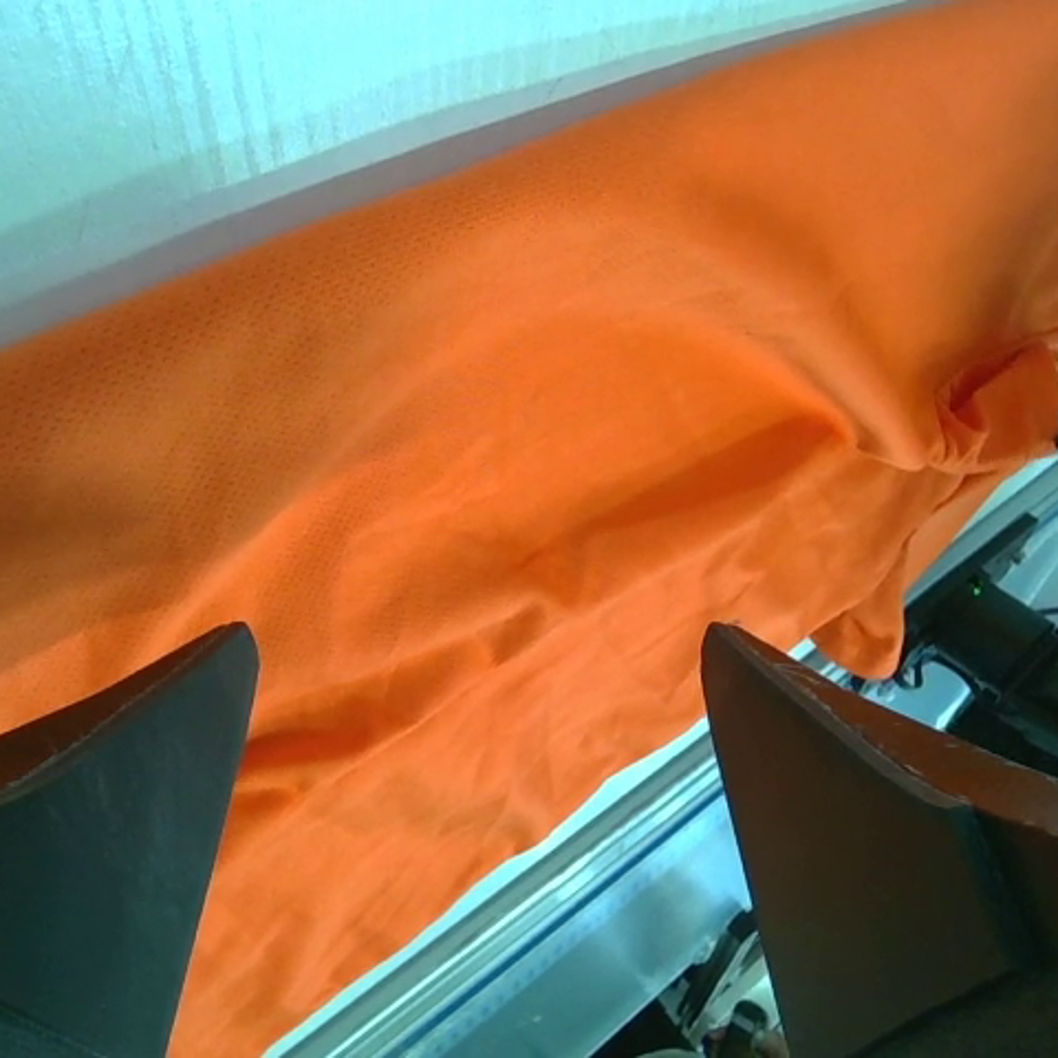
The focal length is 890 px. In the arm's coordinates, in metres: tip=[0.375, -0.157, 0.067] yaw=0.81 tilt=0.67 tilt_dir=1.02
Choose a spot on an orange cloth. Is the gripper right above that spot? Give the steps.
Orange cloth: pixel (695, 362)
Going straight down, the gripper lands at: (319, 486)
Offset right in the picture ≈ 0.109 m
Offset up in the picture ≈ -0.017 m, ignoring height (the point only appears above the landing spot because of the viewpoint)
Picture right, in the arm's axes = (cos(yaw), sin(yaw)) = (cos(0.81), sin(0.81)) = (0.689, 0.724)
Picture up, in the arm's axes = (-sin(yaw), cos(yaw)) = (-0.724, 0.689)
Move = offset right × picture right + offset up × picture up = 0.109 × (0.689, 0.724) + (-0.017) × (-0.724, 0.689) = (0.087, 0.067) m
New position = tip + move = (0.375, -0.157) + (0.087, 0.067) = (0.462, -0.090) m
Distance to move = √(0.087² + 0.067²) = 0.110 m
Lined up (within 0.02 m)? 0.110 ≥ 0.02, so no
